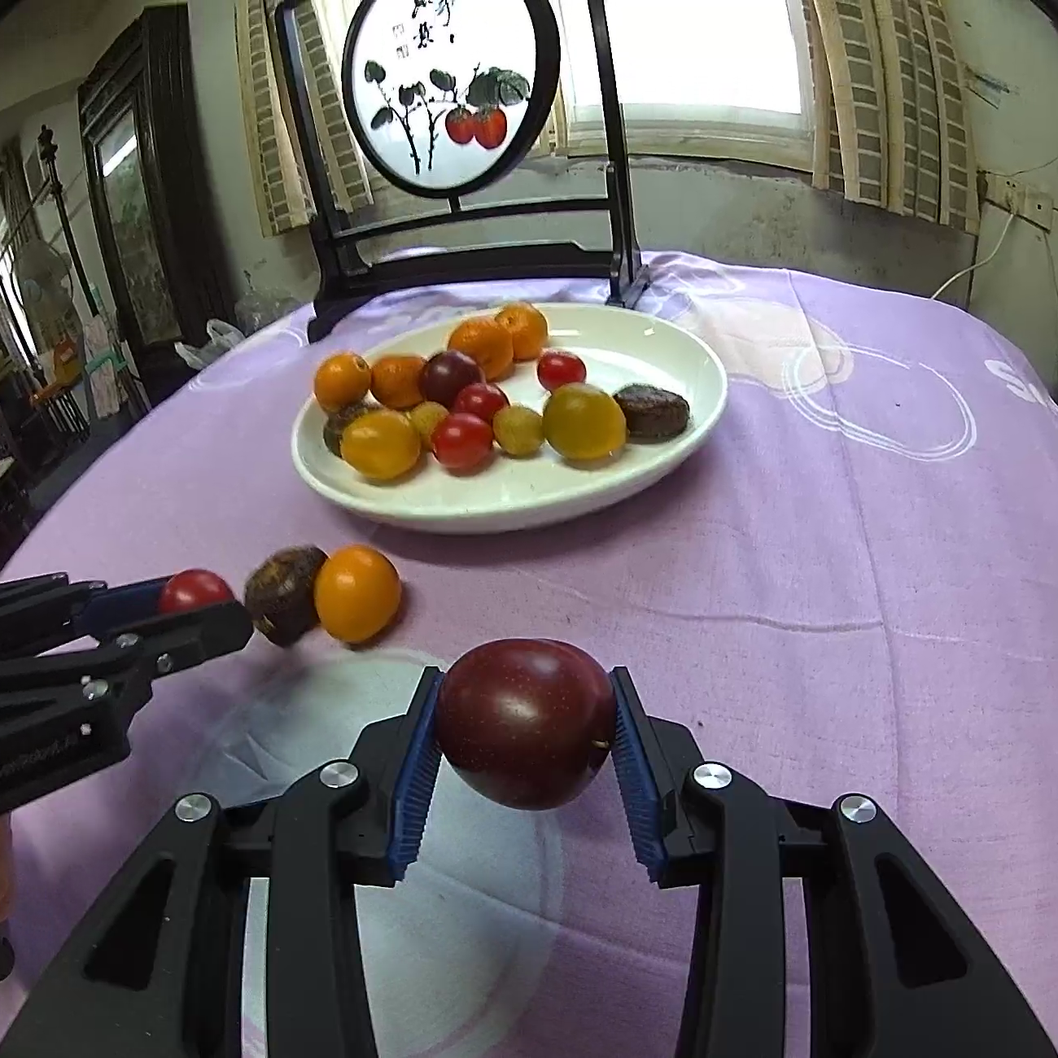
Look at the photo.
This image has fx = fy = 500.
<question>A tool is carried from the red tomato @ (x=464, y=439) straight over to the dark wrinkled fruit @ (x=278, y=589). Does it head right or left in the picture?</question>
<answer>left</answer>
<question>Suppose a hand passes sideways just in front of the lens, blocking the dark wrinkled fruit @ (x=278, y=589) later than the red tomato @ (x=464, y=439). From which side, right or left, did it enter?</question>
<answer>right</answer>
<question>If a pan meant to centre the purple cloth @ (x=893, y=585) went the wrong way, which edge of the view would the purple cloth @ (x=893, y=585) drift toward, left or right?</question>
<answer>right</answer>
